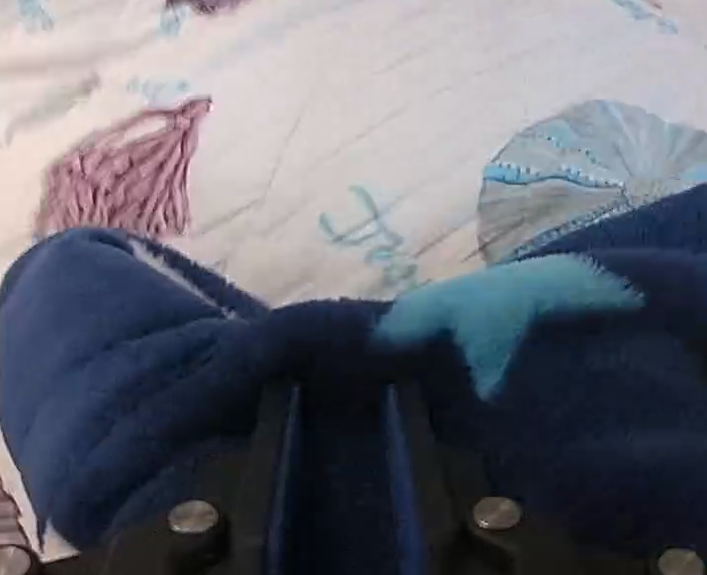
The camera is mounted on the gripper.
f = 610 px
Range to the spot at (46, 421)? 0.119 metres.
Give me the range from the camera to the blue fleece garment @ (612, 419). 0.106 metres.
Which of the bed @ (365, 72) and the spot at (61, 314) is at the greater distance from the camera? The bed @ (365, 72).
